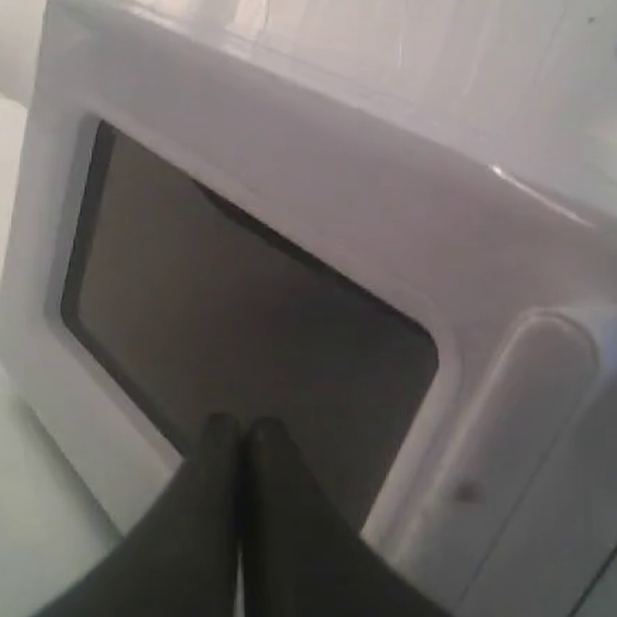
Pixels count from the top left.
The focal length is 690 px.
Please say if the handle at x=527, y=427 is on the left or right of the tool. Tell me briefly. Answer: From what I can see, right.
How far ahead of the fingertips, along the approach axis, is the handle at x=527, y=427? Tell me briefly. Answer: Roughly 3.8 cm ahead of the tips.
